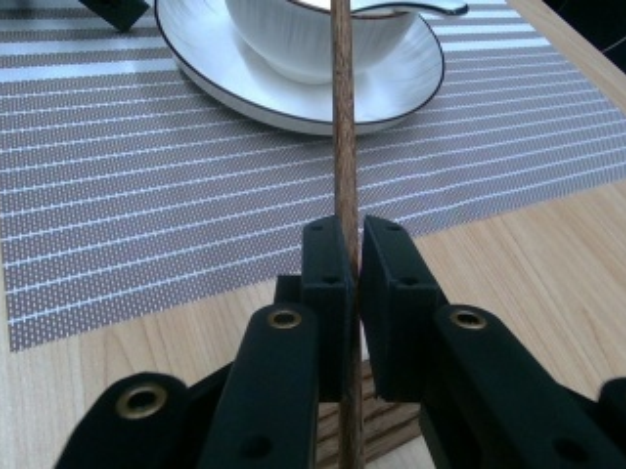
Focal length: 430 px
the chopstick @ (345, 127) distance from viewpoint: 12.2 centimetres
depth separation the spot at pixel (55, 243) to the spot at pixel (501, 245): 6.2 centimetres
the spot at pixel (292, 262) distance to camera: 20.1 centimetres
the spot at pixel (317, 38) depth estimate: 20.6 centimetres
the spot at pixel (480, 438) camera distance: 5.6 centimetres
